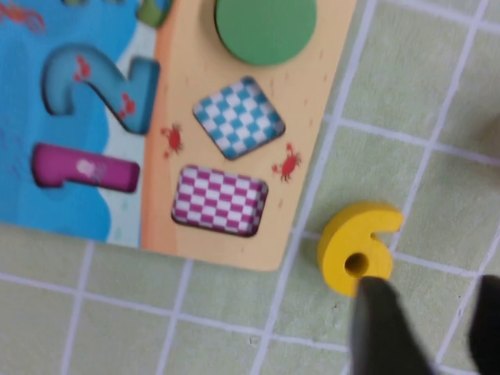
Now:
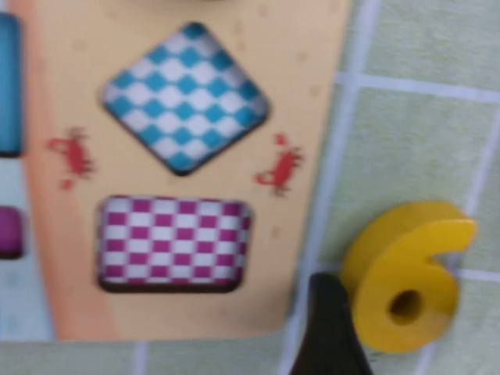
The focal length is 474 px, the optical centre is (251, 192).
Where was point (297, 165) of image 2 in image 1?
[297, 164]
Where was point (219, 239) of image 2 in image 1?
[245, 204]
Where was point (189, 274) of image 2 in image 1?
[224, 224]
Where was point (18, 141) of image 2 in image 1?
[146, 126]
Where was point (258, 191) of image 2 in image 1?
[273, 176]
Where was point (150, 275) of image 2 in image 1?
[201, 220]
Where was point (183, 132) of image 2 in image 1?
[233, 136]
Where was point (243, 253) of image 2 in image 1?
[259, 216]
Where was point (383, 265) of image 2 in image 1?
[342, 232]
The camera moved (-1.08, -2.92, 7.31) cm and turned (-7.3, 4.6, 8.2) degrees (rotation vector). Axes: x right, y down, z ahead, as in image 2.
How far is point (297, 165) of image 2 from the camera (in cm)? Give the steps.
Same point in image 1: (297, 164)
Lens distortion: small
Corrected for the turn = (297, 164) rotated by (7.3, -4.6, -8.2) degrees = (250, 99)
Shift in y = 99 - 165 = -66 px
Pixels from centre = 99 - 192 = -93 px
Depth = (focal length × move down - pixels from centre × move ahead) / shift = (474 × (-2.92) - (-93) × 7.31) / (-66) = (-1384.08 - (-679.83)) / (-66) = -704.25 / (-66) = 10.7 cm
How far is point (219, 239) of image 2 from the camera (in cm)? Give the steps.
Same point in image 1: (245, 204)
Lens distortion: small
Corrected for the turn = (245, 204) rotated by (7.3, -4.6, -8.2) degrees = (204, 147)
Shift in y = 147 - 239 = -92 px
Pixels from centre = 147 - 192 = -45 px
Depth = (focal length × move down - pixels from centre × move ahead) / shift = (474 × (-2.92) - (-45) × 7.31) / (-92) = (-1384.08 - (-328.95)) / (-92) = -1055.13 / (-92) = 11.5 cm
